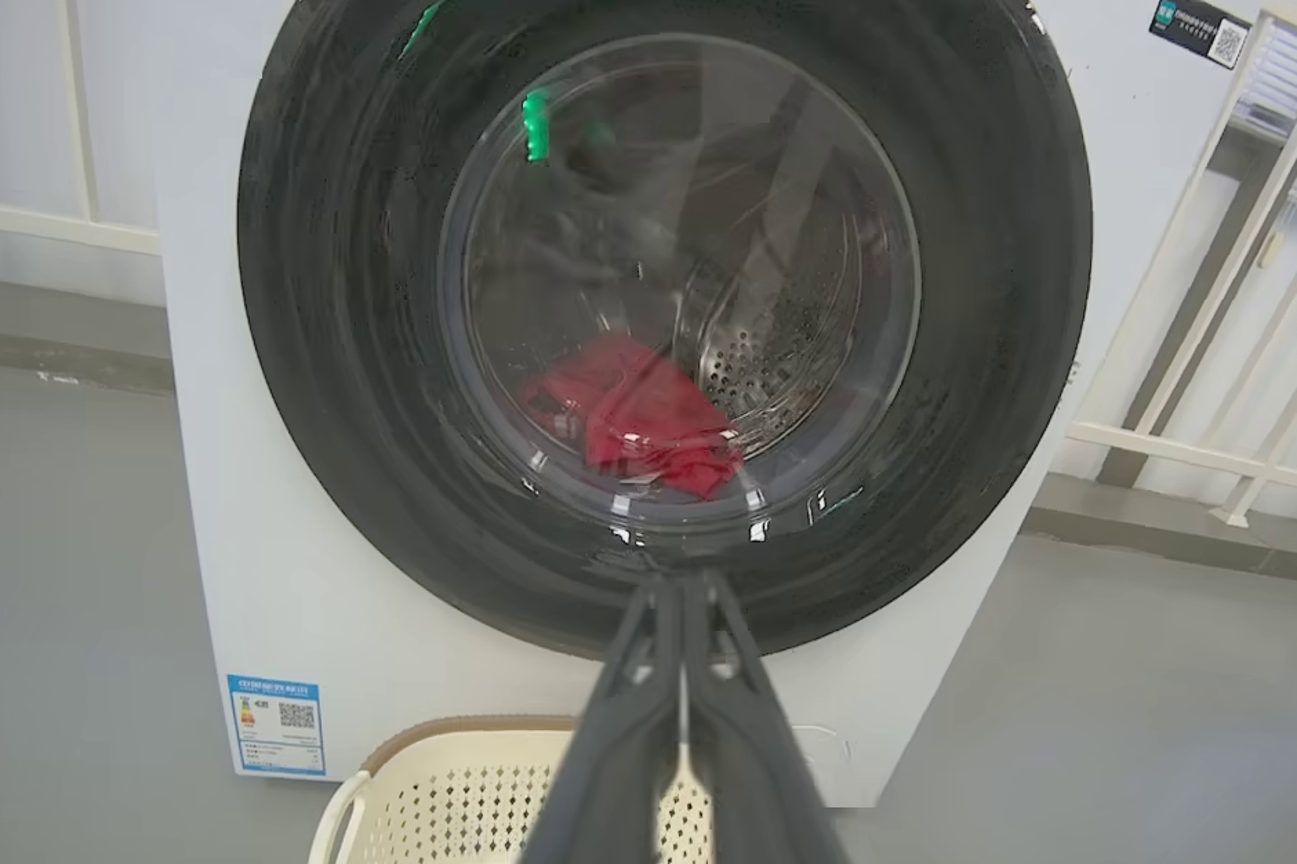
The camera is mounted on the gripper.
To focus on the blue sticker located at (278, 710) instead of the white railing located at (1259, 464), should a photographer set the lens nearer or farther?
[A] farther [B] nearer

[B]

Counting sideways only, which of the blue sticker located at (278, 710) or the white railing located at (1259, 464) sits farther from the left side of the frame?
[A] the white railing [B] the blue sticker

[A]

